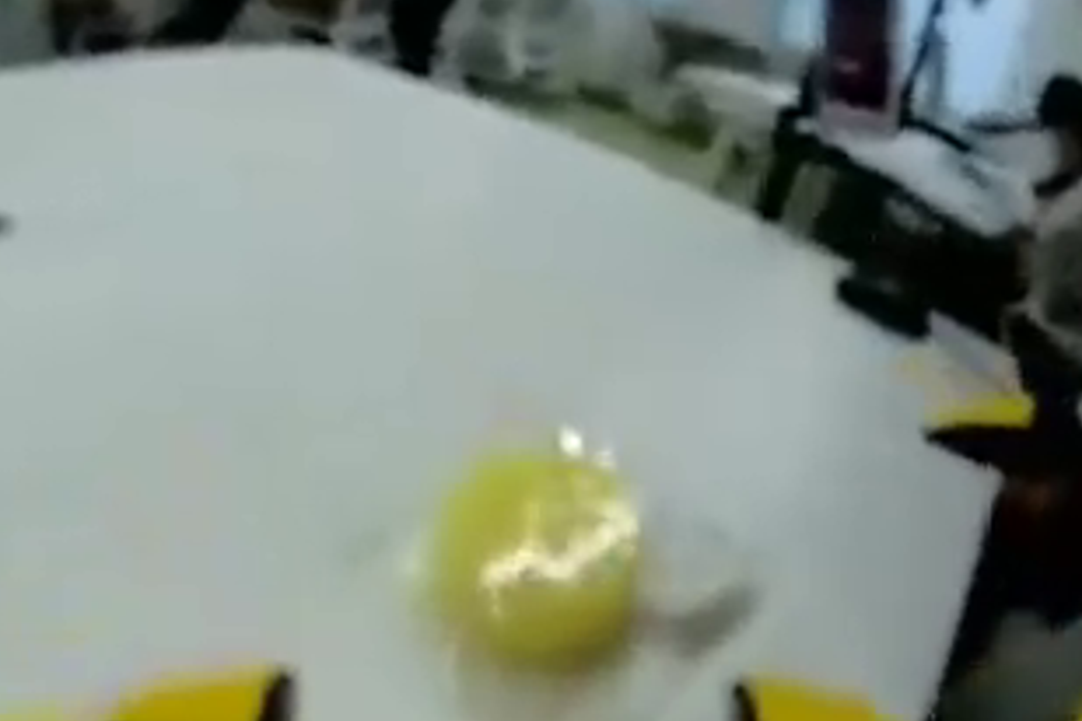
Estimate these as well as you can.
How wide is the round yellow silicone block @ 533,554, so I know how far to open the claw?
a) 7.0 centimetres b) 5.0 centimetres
a
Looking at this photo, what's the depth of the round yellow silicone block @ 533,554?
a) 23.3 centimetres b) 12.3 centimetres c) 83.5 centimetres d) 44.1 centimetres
a
